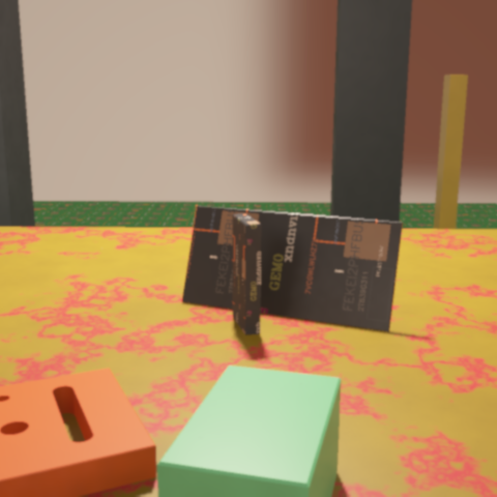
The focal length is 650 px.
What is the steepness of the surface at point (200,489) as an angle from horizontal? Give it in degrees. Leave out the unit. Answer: 90
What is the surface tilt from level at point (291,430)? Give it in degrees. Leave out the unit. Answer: 0
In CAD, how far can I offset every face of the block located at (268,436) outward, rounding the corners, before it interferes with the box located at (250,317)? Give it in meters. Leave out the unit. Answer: 0.162
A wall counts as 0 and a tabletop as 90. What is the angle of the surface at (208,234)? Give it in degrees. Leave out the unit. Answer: 21
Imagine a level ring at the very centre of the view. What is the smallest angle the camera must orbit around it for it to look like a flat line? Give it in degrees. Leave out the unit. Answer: 14
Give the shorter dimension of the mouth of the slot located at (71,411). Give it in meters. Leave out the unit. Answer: 0.011
